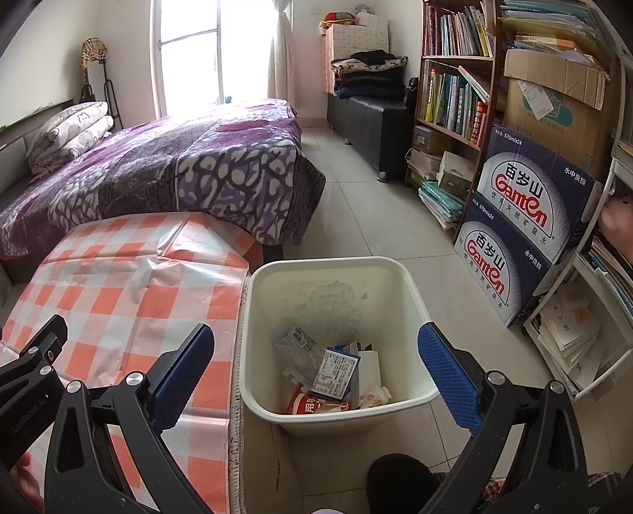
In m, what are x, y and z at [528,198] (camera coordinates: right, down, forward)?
(0.539, -0.149, 0.455)

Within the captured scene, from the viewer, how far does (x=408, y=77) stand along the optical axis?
4.389 ft

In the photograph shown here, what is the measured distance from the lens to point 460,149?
3.017ft

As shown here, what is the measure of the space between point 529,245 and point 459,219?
1.096 feet

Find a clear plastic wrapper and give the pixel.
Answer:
(297, 345)

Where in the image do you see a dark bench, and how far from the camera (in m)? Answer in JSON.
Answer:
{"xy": [375, 117], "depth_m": 1.061}

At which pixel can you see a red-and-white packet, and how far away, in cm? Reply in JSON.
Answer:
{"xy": [313, 407], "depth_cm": 33.9}

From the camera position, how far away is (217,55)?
1.730 meters

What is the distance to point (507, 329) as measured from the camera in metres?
0.548

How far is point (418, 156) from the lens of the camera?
99.8cm

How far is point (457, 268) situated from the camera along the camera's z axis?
29.35 inches

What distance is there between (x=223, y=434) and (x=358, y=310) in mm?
308

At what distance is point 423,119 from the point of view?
925 mm

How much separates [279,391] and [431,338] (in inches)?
15.95

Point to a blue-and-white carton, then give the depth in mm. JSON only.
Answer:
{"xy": [336, 372], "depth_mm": 372}

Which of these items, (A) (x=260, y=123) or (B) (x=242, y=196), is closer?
(B) (x=242, y=196)

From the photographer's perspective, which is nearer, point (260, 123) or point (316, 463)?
point (316, 463)

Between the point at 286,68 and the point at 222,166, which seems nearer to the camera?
the point at 222,166

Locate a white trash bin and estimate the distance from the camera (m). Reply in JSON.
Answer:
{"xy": [395, 276], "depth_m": 0.365}

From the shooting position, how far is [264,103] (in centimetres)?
129.3

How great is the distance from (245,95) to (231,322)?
2.606 metres

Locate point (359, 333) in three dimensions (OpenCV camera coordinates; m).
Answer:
(0.084, 0.150, 0.474)

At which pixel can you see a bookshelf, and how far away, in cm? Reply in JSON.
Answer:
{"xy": [456, 72], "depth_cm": 68.0}
